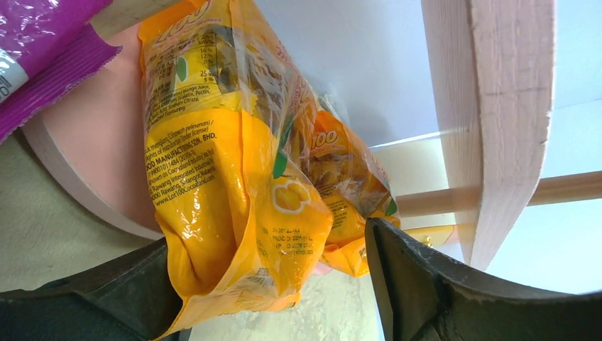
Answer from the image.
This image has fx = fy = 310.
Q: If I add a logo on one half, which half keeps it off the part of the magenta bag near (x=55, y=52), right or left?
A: right
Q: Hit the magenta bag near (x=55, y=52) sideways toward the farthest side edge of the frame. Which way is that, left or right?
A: right
